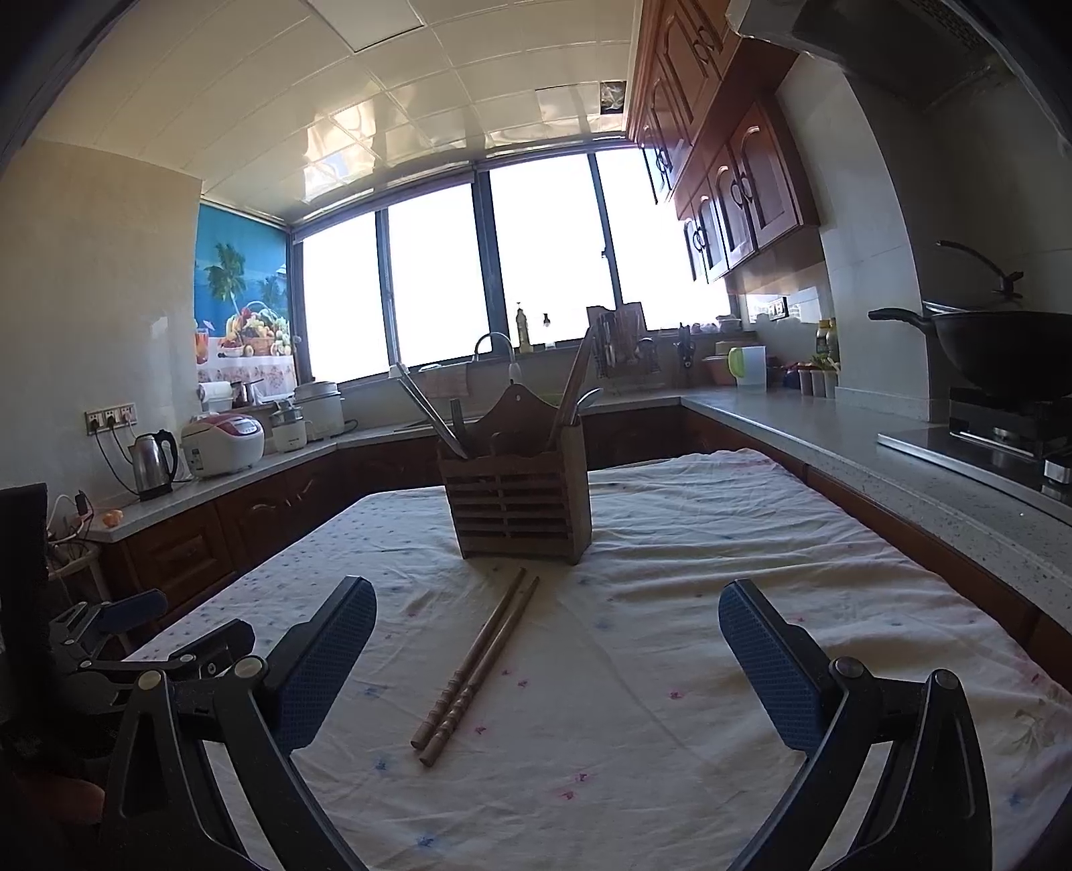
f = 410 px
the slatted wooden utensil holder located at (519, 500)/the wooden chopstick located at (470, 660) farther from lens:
slatted wooden utensil holder
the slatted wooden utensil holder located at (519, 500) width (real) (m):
0.156
